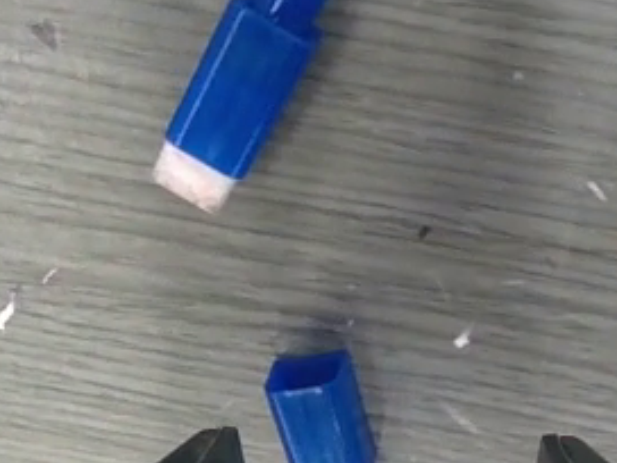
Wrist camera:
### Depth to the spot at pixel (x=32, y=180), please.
Approx. 16.2 centimetres

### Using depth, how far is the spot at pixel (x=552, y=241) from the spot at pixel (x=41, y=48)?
Approx. 8.2 centimetres

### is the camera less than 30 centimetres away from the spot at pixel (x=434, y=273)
Yes

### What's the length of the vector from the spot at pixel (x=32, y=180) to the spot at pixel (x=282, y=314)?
Approx. 4.5 centimetres

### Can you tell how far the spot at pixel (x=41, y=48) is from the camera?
Approx. 15.4 centimetres

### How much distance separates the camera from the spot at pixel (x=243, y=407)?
Approx. 17.3 centimetres

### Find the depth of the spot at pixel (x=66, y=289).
Approx. 16.9 centimetres

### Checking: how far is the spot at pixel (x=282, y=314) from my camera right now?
Approx. 16.4 centimetres

